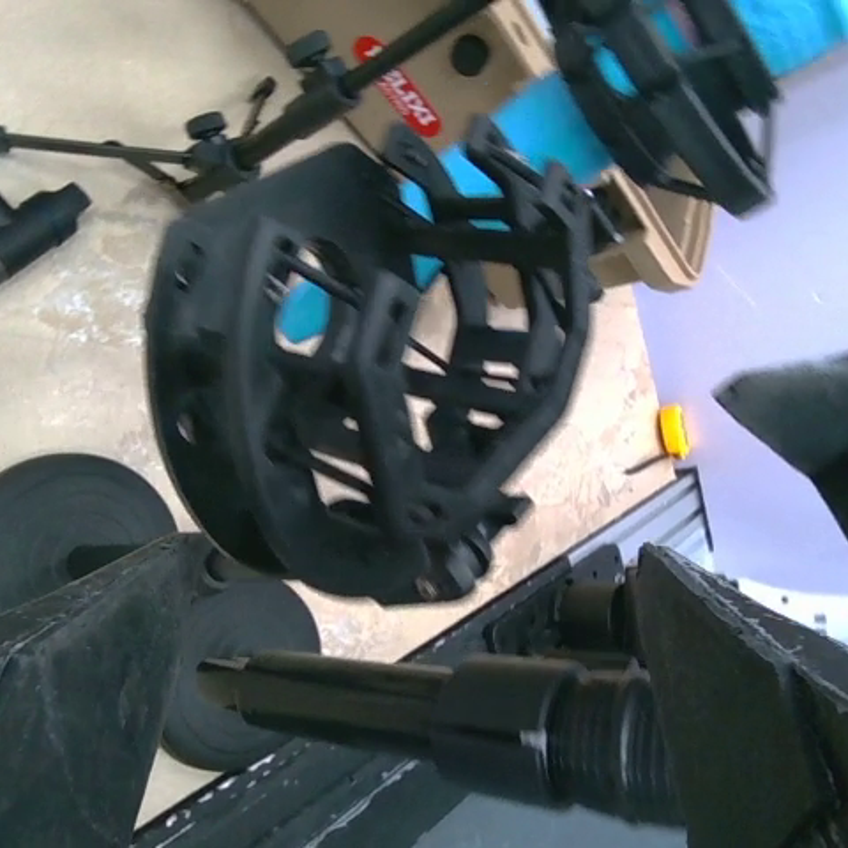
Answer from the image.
What left-right shift would put the TCP in line with the threaded stand post at pixel [456, 709]?
8 mm right

